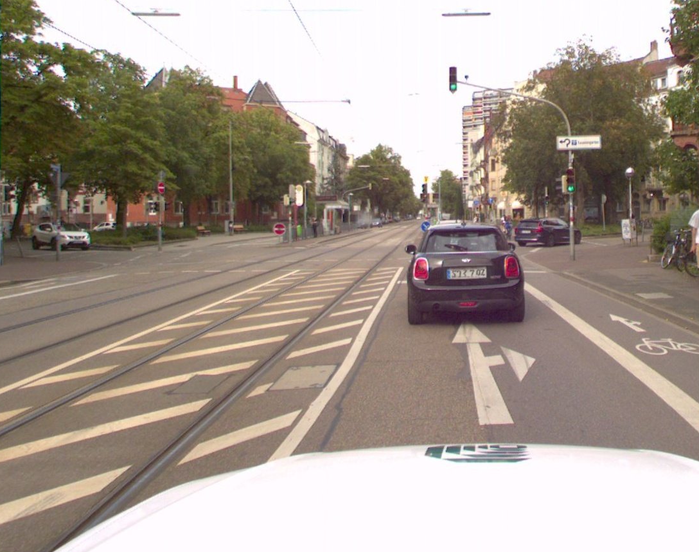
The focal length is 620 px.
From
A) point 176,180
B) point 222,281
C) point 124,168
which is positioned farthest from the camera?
point 176,180

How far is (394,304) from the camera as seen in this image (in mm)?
10940

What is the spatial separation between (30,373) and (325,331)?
11.1 feet

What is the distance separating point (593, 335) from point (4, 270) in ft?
70.5

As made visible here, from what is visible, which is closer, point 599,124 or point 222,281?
point 222,281

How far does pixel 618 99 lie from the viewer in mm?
39297

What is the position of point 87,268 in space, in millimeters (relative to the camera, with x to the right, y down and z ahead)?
(-9306, -400, 25425)

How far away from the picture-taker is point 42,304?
1351 cm

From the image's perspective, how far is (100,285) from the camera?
17.5 metres

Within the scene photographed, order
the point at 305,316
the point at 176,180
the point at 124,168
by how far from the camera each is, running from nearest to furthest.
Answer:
1. the point at 305,316
2. the point at 124,168
3. the point at 176,180

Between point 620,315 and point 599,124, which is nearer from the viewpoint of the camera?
point 620,315

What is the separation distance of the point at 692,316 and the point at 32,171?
65.7 metres

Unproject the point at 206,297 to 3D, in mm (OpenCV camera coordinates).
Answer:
(-2768, 371, 13770)

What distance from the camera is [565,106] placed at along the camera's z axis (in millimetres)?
38597

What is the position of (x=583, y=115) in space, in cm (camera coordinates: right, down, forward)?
(1675, -1118, 4131)

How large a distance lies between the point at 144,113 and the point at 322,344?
40.5 meters

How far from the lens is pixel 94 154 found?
159 feet

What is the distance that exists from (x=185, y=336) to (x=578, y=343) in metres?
5.33

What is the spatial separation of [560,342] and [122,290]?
1156 centimetres

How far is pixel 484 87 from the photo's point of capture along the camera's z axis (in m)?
20.3

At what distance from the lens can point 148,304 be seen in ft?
42.3

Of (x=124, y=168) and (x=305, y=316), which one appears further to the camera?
(x=124, y=168)

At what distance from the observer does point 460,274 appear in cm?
849
